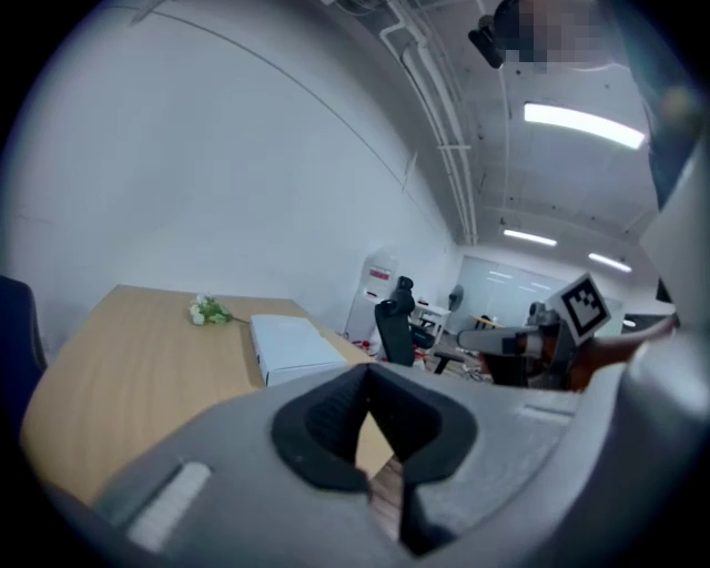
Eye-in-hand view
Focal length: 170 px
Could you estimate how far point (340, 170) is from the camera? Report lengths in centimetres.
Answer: Around 121.1 centimetres.
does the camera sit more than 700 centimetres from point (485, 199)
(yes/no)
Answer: No
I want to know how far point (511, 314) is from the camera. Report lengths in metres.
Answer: About 3.679 metres.
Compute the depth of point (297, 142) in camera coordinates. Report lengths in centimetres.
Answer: Point (297, 142) sits about 89.4 centimetres away.
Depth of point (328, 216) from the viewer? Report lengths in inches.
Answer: 49.7 inches or so.
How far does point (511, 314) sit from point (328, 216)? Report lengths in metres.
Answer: Estimated: 5.268 metres.
